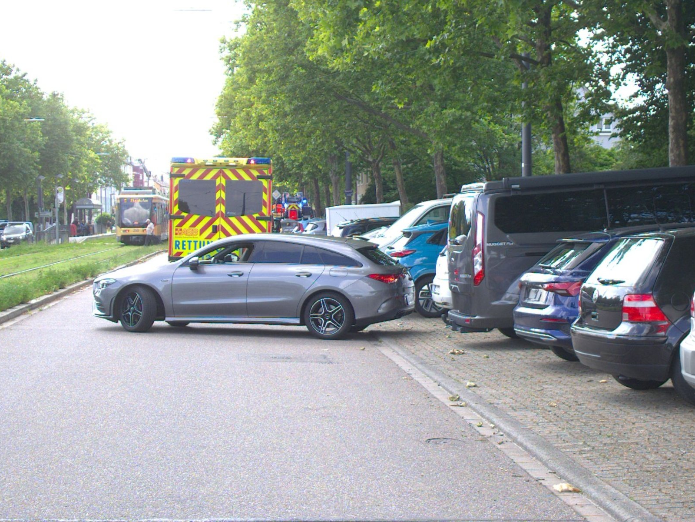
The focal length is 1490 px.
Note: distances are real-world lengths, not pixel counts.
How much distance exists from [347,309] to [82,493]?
12048mm

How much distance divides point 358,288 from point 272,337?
4.54 ft

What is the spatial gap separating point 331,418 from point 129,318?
9.63 metres

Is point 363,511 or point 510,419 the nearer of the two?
point 363,511

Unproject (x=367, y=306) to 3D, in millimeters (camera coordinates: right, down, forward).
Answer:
(278, 615, 20296)

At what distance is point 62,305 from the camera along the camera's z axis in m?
26.7

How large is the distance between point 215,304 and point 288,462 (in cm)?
1117

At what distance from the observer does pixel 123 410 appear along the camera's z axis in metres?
12.1

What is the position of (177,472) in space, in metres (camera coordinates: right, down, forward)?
(-1.05, 1.30, 9.24)

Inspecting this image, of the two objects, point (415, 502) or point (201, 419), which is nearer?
point (415, 502)

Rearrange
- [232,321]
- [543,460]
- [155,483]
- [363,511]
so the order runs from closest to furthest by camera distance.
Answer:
[363,511] < [155,483] < [543,460] < [232,321]

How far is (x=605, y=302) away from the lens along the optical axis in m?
12.4

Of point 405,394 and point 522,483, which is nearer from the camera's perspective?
point 522,483

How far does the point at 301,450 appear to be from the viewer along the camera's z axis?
1038 cm

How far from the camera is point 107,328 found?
21.6m

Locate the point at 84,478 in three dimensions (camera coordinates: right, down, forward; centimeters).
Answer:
(-158, 130, 894)

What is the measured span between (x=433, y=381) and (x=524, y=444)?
433 centimetres

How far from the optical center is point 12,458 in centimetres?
973

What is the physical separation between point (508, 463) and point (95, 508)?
3.06 metres

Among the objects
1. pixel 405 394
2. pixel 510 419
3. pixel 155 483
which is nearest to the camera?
pixel 155 483

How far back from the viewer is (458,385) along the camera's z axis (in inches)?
564

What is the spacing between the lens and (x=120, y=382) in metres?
14.4

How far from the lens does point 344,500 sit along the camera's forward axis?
8474mm
